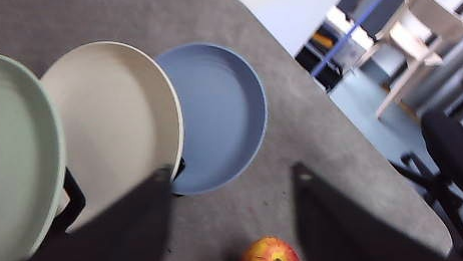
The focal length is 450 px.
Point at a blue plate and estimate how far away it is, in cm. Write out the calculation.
Pixel: (219, 90)
Edges: (206, 43), (224, 184)
Size in pixels = sqrt((224 - 206)^2 + (184 - 43)^2) = 142 px
Actual size: about 18.2 cm
Distance = focal length * actual size / size in pixels = 450 * 18.2 / 142 = 57.7 cm
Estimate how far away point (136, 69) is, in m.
0.465
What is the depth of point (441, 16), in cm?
232.5
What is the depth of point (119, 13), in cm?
84.4
